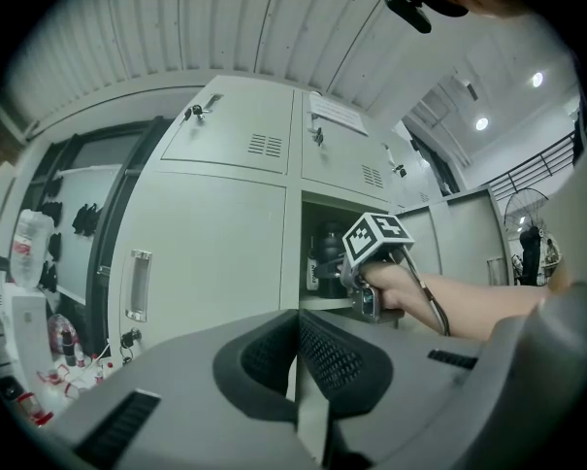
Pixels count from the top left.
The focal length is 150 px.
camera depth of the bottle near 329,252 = 35.1cm.
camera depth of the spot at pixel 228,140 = 27.6cm.
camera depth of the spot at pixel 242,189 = 25.3cm.
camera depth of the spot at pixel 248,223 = 23.9cm.
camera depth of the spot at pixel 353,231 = 23.9cm.
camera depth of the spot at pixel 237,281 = 21.0cm.
